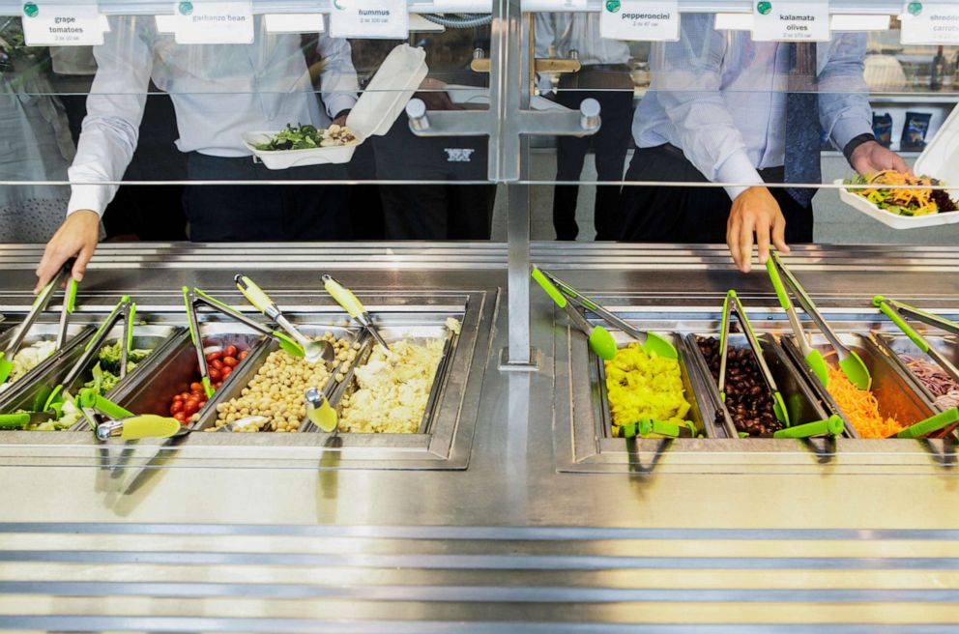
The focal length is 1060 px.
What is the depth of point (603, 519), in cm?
147.4
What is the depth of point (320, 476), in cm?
157.2
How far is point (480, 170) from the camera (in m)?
1.681
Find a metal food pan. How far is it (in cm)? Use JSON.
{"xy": [256, 364], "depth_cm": 195.7}
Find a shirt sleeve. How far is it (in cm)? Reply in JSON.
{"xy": [111, 115], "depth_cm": 186.3}
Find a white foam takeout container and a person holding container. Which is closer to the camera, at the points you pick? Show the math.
White foam takeout container: pixel (361, 116), depth ≈ 173.0 cm
Person holding container: pixel (208, 134), depth ≈ 200.3 cm
Comparison: 173.0 < 200.3
Answer: white foam takeout container
